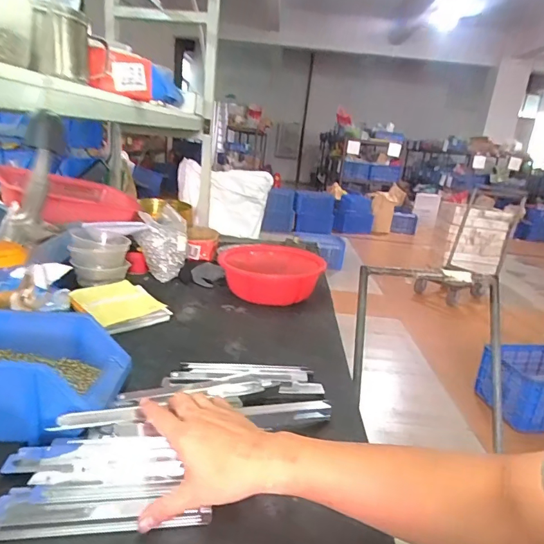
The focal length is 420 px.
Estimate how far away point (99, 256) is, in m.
0.939
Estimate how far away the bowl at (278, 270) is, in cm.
106.3
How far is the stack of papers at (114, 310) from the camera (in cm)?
88.1
